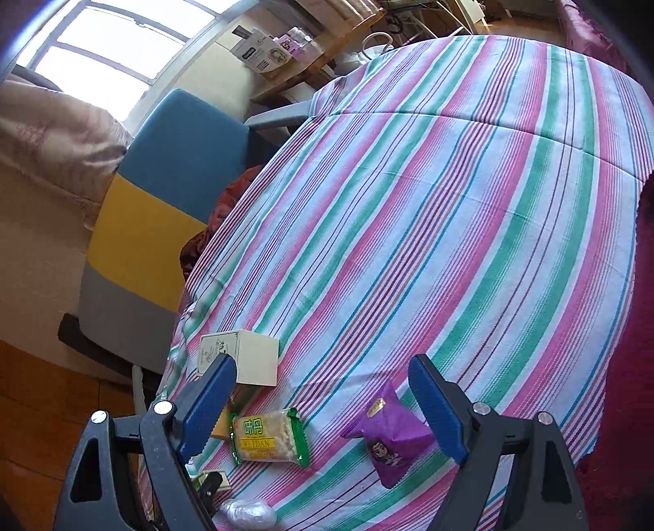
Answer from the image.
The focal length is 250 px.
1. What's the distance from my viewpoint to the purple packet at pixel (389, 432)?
Around 0.122 metres.
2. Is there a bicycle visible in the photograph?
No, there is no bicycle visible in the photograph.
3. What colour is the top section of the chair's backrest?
The top section of the backrest is blue.
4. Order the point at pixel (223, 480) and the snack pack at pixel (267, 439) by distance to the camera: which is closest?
The snack pack.
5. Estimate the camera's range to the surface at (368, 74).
Around 0.338 metres.
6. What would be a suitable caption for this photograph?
A robotic gripper faces a cloth-covered table holding a few packaged items, with a chair beside it.
